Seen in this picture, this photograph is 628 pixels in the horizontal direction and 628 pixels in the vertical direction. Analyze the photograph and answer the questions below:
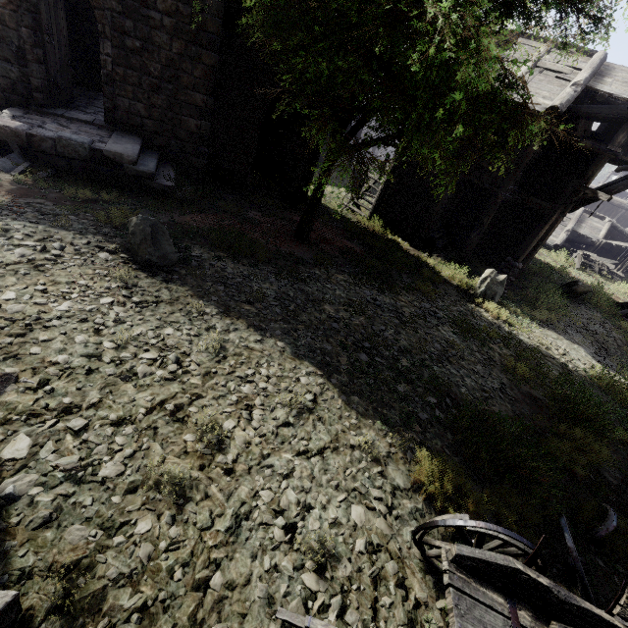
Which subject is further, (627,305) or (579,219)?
(579,219)

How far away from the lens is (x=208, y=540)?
306 cm

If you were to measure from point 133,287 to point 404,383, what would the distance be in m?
5.59

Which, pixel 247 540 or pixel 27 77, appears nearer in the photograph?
pixel 247 540

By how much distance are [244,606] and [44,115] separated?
1366 cm

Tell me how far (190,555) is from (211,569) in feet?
0.75

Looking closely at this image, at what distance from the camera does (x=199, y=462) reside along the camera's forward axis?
11.9 ft

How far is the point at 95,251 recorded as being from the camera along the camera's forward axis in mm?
6422

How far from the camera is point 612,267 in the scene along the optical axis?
26.0 m

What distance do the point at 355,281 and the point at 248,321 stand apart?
4470mm

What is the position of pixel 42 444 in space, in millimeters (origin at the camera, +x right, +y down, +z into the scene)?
(-2788, 1336, 3227)

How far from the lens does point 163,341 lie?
16.4 feet

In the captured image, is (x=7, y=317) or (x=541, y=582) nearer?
(x=541, y=582)

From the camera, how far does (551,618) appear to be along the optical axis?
281 cm

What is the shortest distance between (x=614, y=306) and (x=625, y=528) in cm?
2086

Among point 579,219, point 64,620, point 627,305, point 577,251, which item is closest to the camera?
point 64,620

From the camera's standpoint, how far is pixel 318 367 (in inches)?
230

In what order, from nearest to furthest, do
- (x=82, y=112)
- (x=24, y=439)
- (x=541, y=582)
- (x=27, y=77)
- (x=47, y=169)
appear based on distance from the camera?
(x=541, y=582)
(x=24, y=439)
(x=47, y=169)
(x=27, y=77)
(x=82, y=112)

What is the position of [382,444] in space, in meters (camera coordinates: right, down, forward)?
(1.06, 2.02, 4.89)

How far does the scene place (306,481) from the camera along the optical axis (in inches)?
155

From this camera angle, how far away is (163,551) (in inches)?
113

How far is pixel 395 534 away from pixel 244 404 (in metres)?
2.51

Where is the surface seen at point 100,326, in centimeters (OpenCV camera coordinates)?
(-327, 19, 481)
